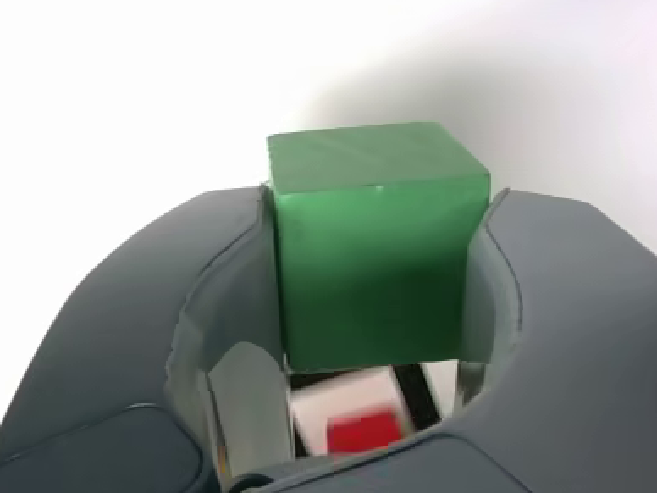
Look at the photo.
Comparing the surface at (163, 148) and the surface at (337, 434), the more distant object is the surface at (337, 434).
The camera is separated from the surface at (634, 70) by 32 cm.
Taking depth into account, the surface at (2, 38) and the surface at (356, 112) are 17 cm apart.
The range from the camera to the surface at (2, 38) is 29 cm.
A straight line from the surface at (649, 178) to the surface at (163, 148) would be 24 cm long.
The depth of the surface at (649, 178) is 34 cm.
